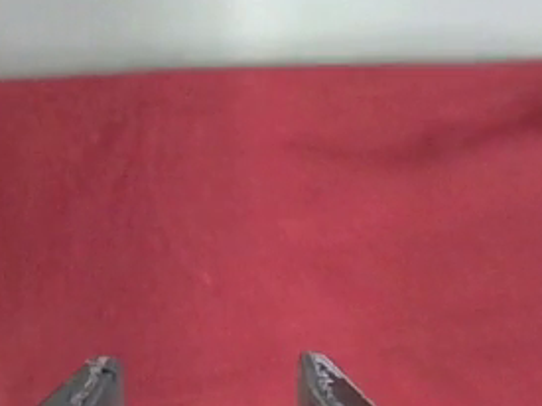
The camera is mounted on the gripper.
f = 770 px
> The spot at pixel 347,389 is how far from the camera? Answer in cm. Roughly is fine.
I'd say 12cm.
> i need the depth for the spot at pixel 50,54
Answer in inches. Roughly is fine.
Estimated at 11in.
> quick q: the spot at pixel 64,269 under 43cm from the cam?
yes
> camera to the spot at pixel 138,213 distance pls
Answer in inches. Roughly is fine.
The depth is 11in.
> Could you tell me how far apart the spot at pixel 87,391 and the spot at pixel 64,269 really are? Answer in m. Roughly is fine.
Roughly 0.17m in a straight line.
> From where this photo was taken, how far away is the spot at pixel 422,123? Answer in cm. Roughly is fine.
It's 30cm away.
